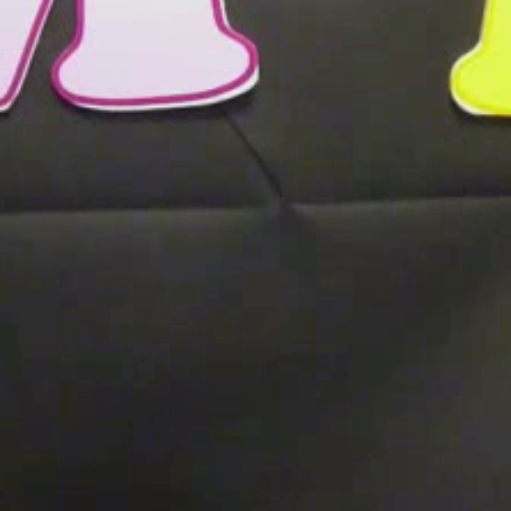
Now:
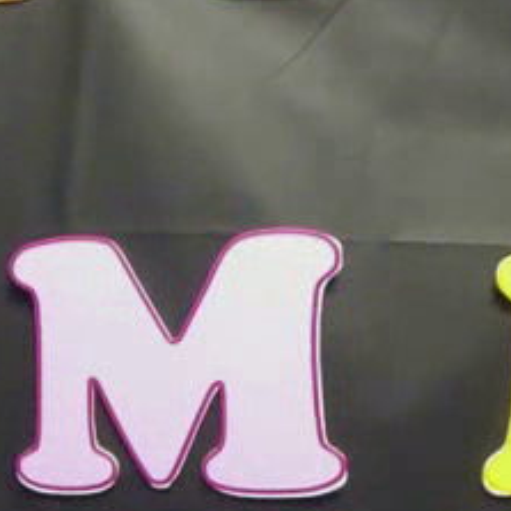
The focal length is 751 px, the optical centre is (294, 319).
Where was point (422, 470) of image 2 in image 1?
[361, 80]
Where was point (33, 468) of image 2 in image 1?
out of view
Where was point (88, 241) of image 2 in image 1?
out of view
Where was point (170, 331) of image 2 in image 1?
out of view
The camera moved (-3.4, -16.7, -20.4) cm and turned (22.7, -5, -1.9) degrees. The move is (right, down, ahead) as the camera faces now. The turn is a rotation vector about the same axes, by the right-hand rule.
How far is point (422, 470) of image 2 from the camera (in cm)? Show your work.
Same point in image 1: (361, 80)
Lens distortion: too large to triangulate
Depth ~ 77.8 cm
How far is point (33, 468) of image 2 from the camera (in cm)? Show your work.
Same point in image 1: out of view, so can't triangulate
Depth ~ 76.1 cm
